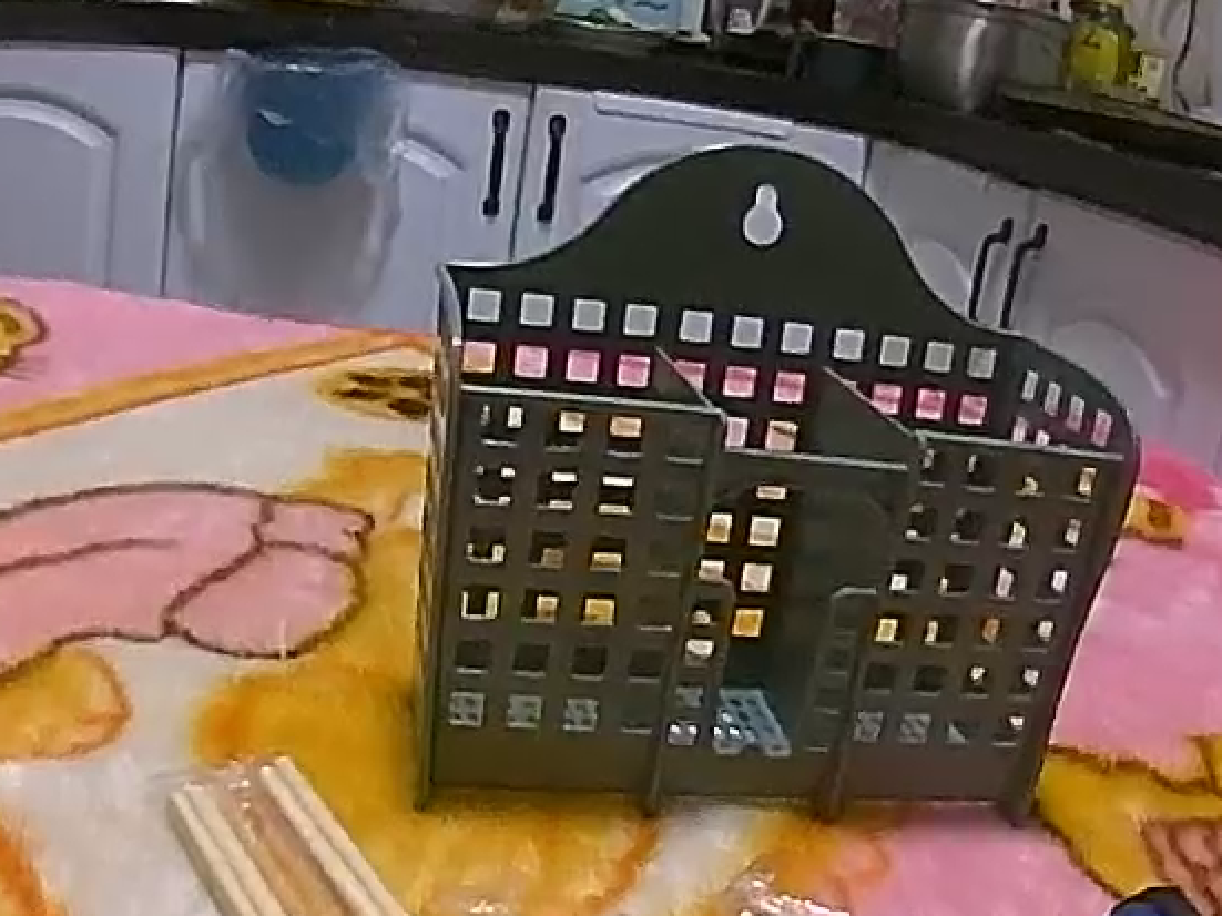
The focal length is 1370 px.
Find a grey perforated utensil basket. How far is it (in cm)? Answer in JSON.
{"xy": [870, 455], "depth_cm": 33.7}
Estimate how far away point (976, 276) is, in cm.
121.6
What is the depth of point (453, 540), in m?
0.31
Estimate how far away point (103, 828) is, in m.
0.31
